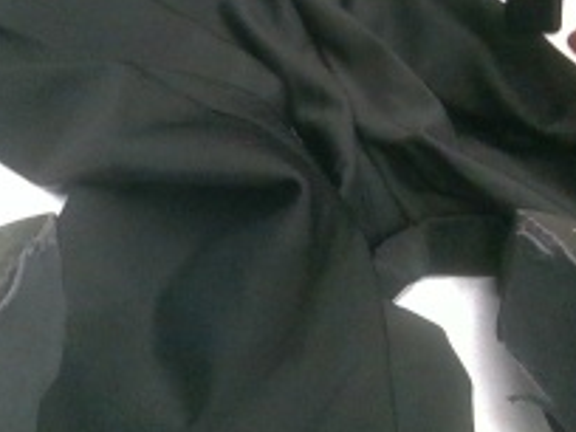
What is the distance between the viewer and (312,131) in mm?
213

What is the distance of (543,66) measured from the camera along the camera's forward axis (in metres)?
0.251

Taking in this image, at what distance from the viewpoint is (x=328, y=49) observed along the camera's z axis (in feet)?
0.726

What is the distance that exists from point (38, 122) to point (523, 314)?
13.5cm

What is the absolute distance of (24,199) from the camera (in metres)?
0.159

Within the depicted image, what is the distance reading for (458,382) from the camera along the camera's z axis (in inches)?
7.34

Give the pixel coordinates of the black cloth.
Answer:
[216, 340]

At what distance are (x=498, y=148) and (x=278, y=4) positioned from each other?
0.099 meters

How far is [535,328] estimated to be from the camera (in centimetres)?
9.5

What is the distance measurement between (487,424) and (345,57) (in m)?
0.128

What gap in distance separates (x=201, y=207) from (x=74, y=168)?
0.038 meters

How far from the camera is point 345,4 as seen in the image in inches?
9.43

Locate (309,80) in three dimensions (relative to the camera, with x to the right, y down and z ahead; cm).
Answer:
(0.7, -4.8, 21.7)

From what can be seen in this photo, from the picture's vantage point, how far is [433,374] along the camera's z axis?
0.184m

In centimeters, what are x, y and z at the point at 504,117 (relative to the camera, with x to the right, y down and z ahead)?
(8.2, -3.8, 24.4)
